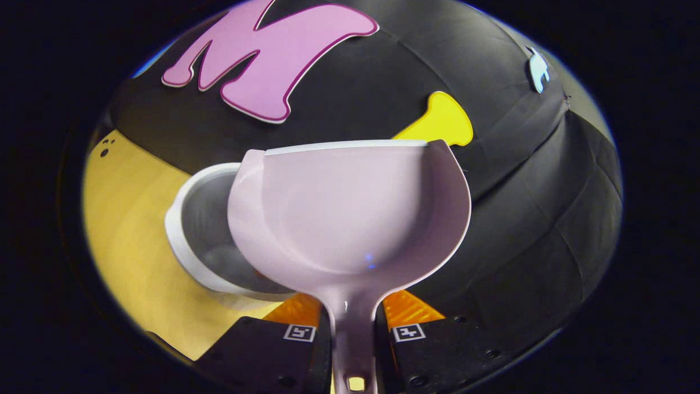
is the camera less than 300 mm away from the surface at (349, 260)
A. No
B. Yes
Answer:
B. Yes
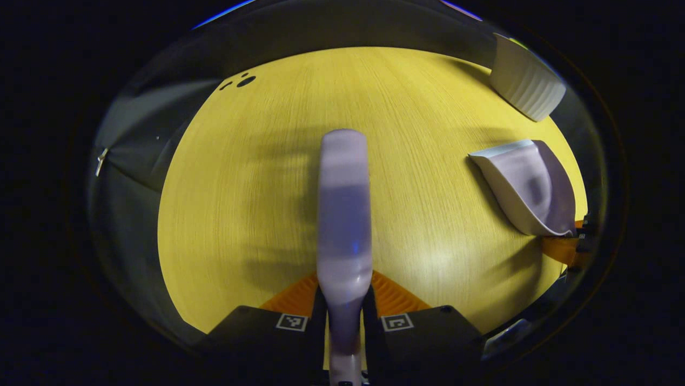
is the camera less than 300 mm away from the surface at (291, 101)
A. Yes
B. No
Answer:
A. Yes
